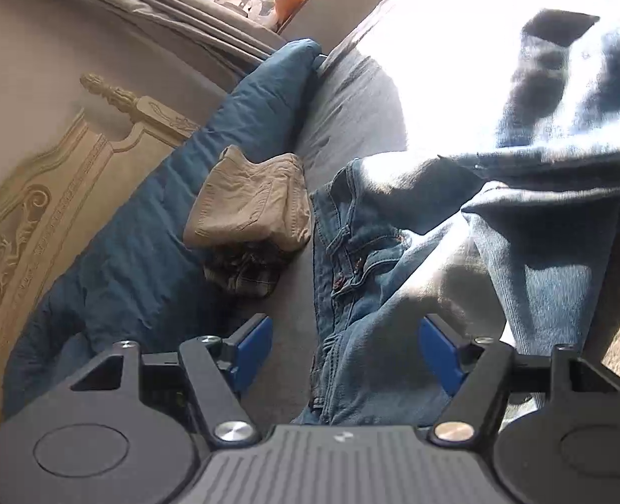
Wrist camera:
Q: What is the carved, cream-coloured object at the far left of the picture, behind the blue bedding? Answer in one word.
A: Headboard
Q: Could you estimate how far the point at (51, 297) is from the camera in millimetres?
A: 742 mm.
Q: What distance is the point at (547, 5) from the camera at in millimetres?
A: 295 mm.
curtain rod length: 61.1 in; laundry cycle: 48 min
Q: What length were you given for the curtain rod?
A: The curtain rod's length was given as 61.1 in.
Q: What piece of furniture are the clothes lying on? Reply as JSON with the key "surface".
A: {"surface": "bed"}
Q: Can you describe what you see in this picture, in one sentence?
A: A pair of blue jeans is spread out in front of my gripper on a sunlit bed, with folded tan clothing beside it, rumpled blue bedding and an ornate carved headboard.
